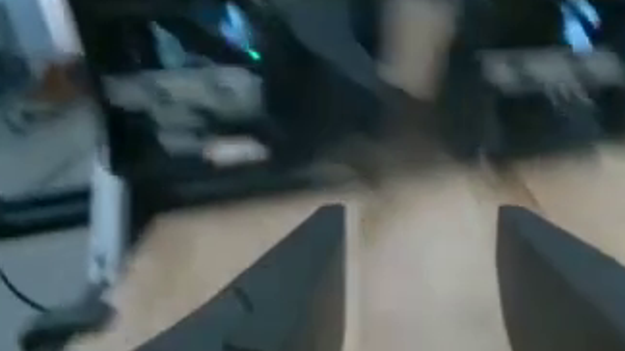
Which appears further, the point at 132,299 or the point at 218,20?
the point at 218,20

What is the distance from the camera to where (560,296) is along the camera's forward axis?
7.9cm

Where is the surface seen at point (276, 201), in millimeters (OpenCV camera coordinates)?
(-31, 23, 581)

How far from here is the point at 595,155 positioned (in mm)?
524

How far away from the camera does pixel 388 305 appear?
1.302 feet

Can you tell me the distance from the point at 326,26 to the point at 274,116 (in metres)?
0.032

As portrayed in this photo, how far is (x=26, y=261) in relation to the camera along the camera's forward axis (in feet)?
1.914

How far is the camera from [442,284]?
403 mm

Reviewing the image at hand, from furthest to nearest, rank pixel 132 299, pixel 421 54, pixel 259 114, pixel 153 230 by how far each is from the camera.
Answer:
pixel 153 230 → pixel 132 299 → pixel 259 114 → pixel 421 54

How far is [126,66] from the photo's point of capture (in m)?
0.554

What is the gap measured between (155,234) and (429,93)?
1.439ft

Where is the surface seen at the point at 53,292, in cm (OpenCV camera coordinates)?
(-20.0, 8.9, 51.2)

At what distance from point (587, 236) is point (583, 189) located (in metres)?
0.071

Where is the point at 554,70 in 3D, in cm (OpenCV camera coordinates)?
(8.5, -3.7, 21.0)

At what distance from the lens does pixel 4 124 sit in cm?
439.5

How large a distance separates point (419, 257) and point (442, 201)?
8.3cm

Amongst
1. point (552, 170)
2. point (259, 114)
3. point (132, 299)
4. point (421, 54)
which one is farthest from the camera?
point (552, 170)

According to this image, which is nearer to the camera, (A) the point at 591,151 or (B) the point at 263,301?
(B) the point at 263,301

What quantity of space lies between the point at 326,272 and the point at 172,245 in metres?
0.484

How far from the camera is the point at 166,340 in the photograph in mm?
64

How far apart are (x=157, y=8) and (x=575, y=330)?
516 mm

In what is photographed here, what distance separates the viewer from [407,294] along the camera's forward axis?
15.86 inches

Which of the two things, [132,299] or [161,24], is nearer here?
[132,299]
